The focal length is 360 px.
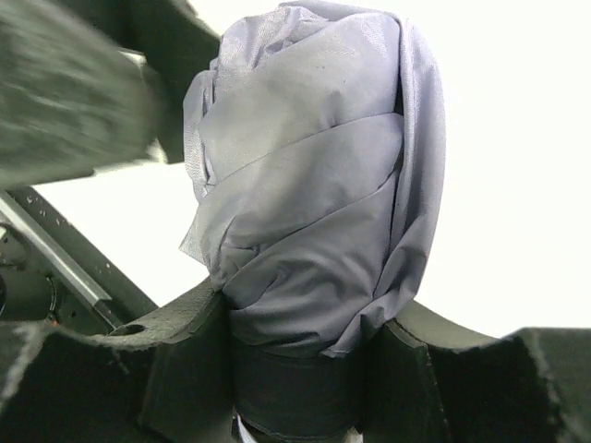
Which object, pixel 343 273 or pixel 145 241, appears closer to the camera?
pixel 343 273

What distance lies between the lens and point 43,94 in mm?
78

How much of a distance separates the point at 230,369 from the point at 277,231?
0.165 ft

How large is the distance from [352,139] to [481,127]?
303 millimetres

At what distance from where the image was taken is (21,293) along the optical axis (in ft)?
1.197

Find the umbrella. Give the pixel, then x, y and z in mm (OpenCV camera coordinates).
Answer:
[315, 166], at (5, -13, 94)

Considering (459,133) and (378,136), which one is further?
(459,133)

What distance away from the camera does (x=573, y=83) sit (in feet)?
1.075

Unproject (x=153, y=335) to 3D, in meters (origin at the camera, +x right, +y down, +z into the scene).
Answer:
(-0.031, 0.026, 0.079)

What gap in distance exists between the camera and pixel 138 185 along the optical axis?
0.422m

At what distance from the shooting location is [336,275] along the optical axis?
0.097 m

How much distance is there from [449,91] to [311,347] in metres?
0.335

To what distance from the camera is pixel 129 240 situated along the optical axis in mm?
406

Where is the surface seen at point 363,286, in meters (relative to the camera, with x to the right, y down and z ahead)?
(0.019, 0.019, 0.099)

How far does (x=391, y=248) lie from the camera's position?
102 mm

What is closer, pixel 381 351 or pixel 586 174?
pixel 381 351

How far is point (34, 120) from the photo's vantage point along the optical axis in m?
0.078

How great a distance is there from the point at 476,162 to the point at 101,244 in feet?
1.343
